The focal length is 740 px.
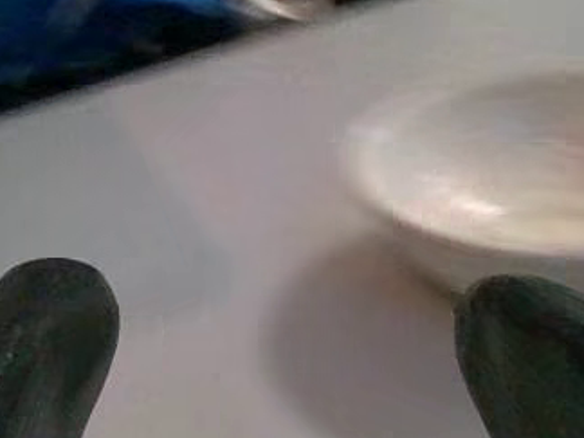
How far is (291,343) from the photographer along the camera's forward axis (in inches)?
11.97

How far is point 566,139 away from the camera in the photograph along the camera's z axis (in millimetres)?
343

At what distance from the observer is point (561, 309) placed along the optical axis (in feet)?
0.28

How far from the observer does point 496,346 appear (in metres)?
0.10

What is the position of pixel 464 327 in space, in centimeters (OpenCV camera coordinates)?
(2.5, 1.6, 10.9)

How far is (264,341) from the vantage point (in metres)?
0.31

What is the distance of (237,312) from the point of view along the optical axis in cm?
32.7

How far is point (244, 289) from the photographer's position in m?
0.34

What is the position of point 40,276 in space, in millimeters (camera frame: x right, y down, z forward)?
(-31, 7, 88)

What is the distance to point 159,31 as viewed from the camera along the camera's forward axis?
2.612 ft

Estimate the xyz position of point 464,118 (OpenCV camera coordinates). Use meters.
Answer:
(0.078, -0.046, 0.343)

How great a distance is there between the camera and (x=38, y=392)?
2.81 inches
